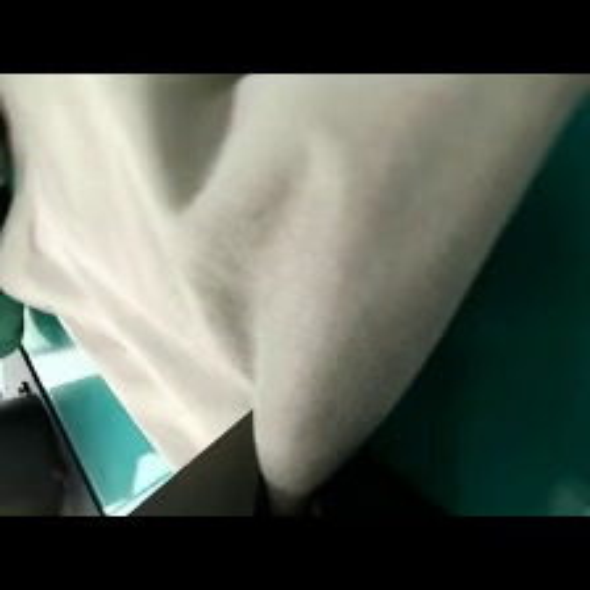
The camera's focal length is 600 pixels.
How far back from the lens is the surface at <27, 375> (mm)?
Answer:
575 millimeters
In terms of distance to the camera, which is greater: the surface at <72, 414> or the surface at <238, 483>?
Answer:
the surface at <72, 414>
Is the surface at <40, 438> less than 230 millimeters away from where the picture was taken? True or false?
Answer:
false
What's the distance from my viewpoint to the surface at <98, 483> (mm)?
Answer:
478 millimeters
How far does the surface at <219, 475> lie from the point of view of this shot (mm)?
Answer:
119 millimeters
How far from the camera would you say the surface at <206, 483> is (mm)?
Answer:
116 millimeters
